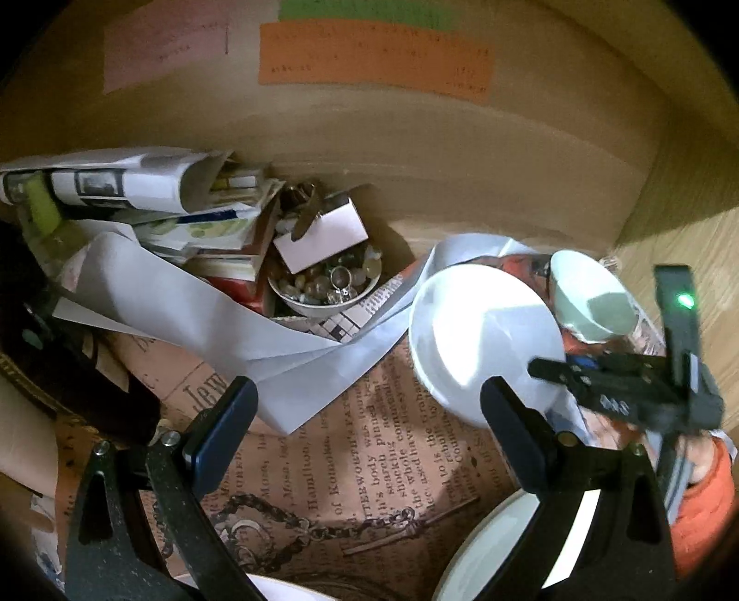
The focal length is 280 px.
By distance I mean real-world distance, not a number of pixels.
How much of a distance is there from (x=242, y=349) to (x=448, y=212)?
25.2 centimetres

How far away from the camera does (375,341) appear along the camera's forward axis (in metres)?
0.245

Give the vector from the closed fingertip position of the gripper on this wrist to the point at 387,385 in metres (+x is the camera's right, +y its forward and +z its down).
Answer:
(0.016, 0.098, 0.038)

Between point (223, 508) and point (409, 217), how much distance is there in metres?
0.323

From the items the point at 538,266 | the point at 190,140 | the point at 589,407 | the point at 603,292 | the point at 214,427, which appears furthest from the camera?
the point at 538,266

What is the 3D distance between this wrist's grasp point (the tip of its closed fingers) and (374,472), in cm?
10.4

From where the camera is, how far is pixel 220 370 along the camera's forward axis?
17.9 cm

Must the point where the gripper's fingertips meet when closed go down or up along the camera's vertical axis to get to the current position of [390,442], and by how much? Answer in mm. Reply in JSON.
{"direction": "down", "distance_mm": 74}

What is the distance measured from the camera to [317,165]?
247mm

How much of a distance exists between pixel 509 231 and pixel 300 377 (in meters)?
0.297

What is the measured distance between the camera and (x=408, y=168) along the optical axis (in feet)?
0.850

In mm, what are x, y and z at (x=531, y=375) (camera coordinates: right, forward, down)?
(139, 207, 66)

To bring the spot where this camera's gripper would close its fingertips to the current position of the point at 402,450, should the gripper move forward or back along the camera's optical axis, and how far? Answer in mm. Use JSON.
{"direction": "forward", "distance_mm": 61}

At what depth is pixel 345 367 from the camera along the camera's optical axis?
228mm

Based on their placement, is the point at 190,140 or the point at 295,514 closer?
the point at 295,514

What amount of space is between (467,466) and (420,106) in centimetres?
30.6

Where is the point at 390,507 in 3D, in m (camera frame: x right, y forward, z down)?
(0.015, 0.159, 0.147)

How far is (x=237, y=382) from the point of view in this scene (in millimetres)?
93

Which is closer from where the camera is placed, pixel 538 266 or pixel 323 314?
pixel 323 314

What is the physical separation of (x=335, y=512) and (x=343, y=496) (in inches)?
0.53

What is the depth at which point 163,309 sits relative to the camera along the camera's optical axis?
0.152 metres

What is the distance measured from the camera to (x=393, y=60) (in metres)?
0.176

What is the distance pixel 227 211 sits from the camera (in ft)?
0.551

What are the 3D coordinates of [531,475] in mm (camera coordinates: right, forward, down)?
(47, 61, 52)

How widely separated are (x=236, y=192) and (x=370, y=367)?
0.581 ft

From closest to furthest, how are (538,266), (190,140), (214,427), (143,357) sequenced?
(214,427) → (143,357) → (190,140) → (538,266)
